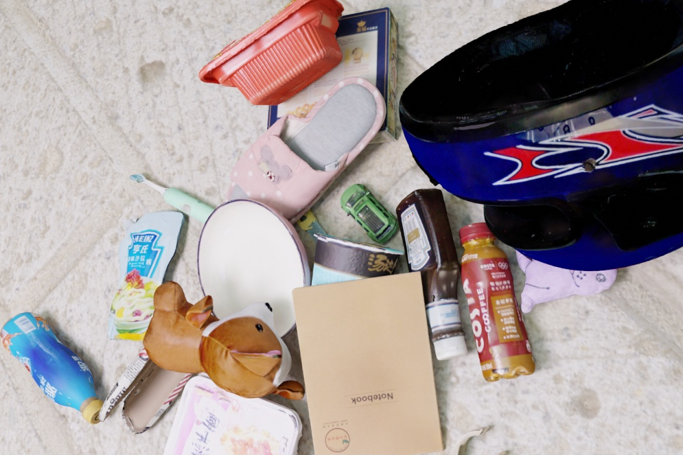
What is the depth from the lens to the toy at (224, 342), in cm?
76.7
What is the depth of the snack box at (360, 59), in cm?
87.1
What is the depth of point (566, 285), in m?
0.68
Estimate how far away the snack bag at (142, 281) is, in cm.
91.9
